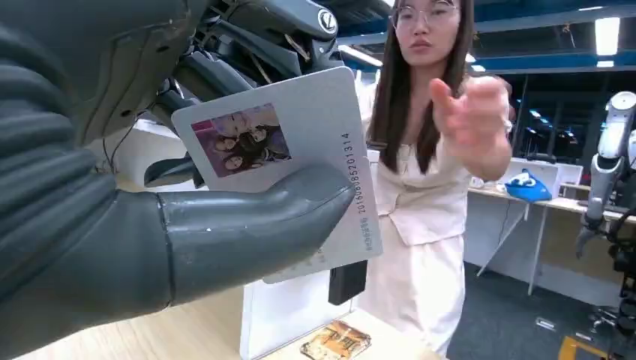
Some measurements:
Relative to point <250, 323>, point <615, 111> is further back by 1.12 meters.
